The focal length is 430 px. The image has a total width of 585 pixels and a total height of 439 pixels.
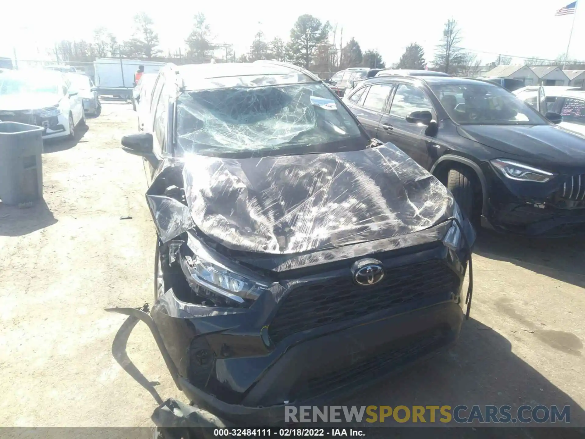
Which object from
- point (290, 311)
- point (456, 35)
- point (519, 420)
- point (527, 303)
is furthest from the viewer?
point (456, 35)

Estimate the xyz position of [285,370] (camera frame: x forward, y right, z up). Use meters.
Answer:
(1.96, -0.03, -0.69)

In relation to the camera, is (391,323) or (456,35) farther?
(456,35)

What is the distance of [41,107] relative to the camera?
370 inches

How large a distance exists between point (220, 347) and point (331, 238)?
0.76m

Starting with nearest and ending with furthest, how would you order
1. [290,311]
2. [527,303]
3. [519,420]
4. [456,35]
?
[290,311], [519,420], [527,303], [456,35]

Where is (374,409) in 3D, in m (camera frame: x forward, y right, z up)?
(2.54, 0.49, -1.13)

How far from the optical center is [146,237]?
500 cm

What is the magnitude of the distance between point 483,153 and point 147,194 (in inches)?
139

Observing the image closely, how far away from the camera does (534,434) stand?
2.39 metres

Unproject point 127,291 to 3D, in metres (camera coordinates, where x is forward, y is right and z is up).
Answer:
(3.80, -1.47, -0.64)

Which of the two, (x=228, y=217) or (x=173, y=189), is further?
(x=173, y=189)

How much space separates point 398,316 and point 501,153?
3.02 meters

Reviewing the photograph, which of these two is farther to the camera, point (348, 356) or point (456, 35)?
point (456, 35)

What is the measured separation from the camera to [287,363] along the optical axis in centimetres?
196

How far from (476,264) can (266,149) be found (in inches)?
101

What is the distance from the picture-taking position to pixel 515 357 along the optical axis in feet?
9.82

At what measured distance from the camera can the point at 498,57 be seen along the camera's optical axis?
65875 millimetres

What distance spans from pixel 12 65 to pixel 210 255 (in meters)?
36.0

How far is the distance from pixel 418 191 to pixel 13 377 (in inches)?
114

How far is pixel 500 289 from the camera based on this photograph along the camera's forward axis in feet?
12.7

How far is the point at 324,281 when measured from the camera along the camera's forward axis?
203 cm

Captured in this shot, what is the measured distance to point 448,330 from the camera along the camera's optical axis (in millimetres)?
2449
